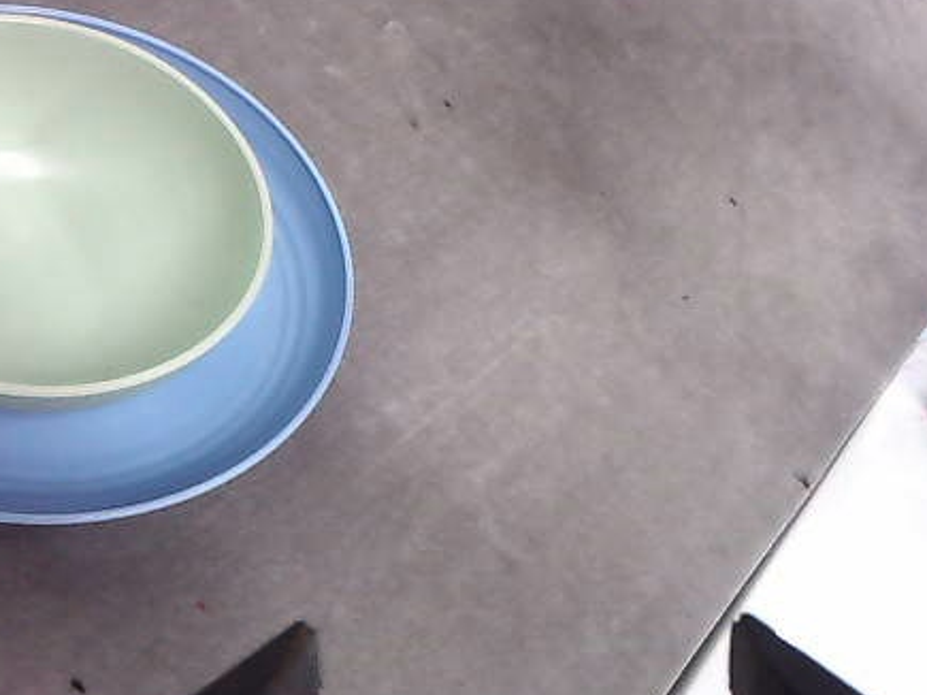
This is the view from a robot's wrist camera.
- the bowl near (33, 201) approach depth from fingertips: 9 in.
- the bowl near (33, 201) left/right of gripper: Left.
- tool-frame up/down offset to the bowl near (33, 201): 1 in up.
